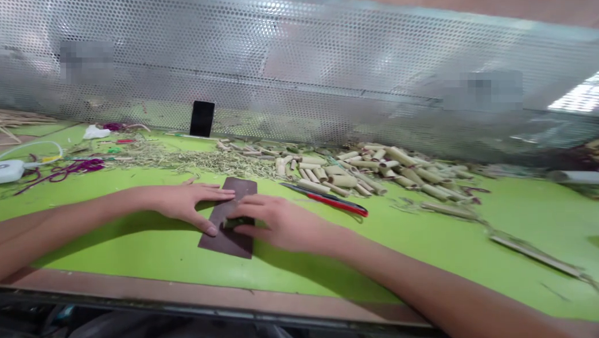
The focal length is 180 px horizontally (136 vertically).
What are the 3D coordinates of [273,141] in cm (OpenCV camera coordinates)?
(-9.9, -14.4, 75.3)

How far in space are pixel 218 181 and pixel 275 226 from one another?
20.1 cm

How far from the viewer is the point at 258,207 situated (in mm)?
264

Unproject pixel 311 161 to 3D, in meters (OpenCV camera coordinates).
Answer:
(0.030, -0.028, 0.586)

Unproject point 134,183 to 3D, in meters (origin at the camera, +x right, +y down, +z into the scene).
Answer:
(-0.317, 0.045, 0.280)

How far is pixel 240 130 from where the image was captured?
2.610 feet

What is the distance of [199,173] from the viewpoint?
1.269 feet

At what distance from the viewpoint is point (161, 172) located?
34.2cm

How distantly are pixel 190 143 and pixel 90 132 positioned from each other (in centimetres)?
29.6

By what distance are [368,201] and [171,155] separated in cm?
50.4

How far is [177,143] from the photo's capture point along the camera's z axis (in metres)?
0.497

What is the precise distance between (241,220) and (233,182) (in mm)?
148

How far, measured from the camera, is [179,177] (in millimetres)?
348

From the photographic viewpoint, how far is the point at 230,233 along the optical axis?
27.4 centimetres

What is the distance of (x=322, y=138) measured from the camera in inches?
34.67

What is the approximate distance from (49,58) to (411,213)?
122.1cm

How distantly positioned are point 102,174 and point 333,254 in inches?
17.35

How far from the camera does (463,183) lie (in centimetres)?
81.1
